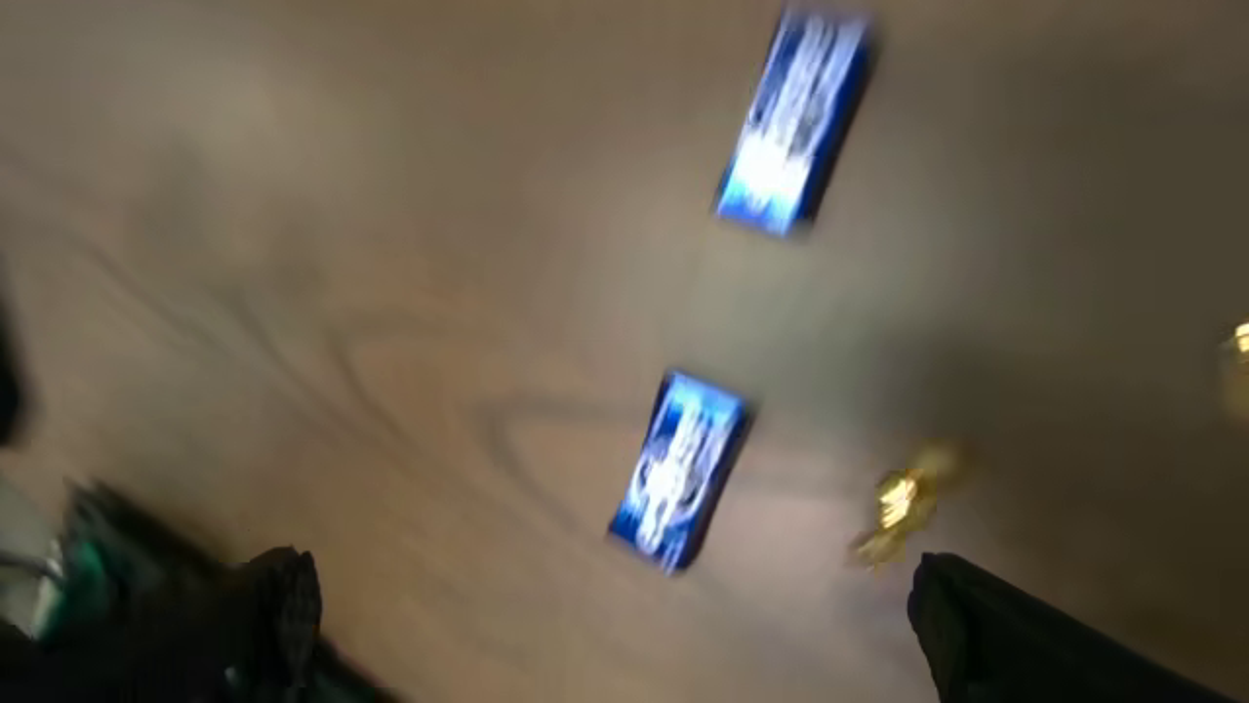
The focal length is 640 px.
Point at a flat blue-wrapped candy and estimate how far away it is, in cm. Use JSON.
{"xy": [680, 469], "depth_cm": 26.3}
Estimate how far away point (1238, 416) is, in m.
0.210
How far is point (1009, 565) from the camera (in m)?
0.235
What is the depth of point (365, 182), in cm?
35.8
